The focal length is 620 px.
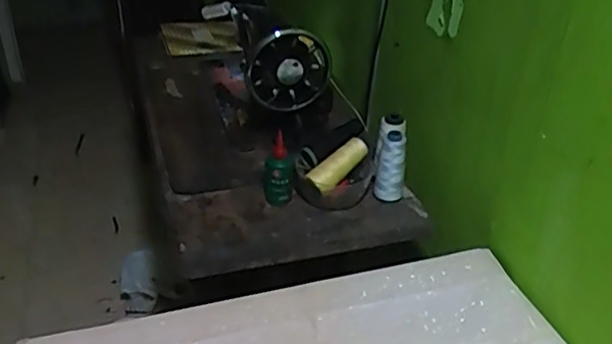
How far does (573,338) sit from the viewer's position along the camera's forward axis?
0.741 m

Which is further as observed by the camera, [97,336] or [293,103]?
[293,103]

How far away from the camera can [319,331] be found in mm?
747

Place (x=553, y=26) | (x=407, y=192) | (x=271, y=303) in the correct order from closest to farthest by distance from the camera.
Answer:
1. (x=553, y=26)
2. (x=271, y=303)
3. (x=407, y=192)

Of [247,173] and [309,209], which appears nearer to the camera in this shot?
[309,209]

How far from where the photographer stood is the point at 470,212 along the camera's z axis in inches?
36.82

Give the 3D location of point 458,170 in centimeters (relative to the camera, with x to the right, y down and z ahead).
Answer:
(24.1, -0.2, 97.5)

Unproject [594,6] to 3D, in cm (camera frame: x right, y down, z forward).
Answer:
(30.6, -17.5, 65.2)

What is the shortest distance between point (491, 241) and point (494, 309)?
0.437 ft

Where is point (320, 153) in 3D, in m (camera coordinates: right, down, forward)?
(0.024, -0.030, 0.995)

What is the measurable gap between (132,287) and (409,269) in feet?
3.730

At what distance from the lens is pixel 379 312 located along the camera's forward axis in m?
0.777

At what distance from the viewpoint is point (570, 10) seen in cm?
67.8

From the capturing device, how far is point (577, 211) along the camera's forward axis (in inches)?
28.66

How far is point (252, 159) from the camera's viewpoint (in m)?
1.107

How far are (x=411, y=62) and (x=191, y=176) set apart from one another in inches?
17.65

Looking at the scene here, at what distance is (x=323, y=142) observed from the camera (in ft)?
3.271

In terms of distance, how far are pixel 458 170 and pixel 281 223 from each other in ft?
0.959

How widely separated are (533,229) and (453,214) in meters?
0.159

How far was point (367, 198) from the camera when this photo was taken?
100.8 cm

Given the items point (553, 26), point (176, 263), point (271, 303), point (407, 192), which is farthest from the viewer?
point (407, 192)

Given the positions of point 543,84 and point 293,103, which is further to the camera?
point 293,103

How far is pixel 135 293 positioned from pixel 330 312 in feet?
3.685
